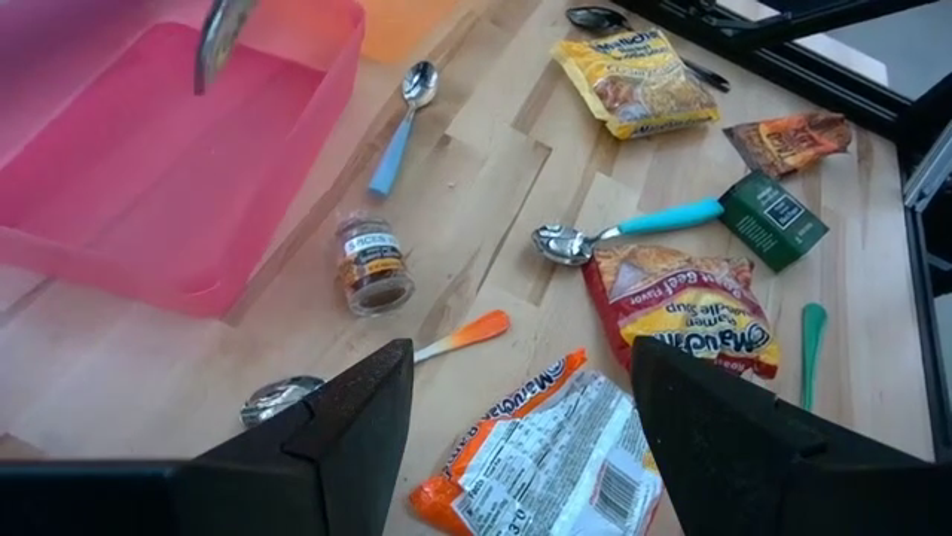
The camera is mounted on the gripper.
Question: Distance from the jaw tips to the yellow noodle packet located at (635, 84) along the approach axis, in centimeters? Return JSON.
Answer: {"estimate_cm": 38.6}

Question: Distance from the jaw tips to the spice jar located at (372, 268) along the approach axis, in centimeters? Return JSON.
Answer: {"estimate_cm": 17.2}

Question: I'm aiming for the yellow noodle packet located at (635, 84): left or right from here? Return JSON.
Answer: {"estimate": "right"}

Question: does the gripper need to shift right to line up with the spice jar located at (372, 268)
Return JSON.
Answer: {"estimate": false}

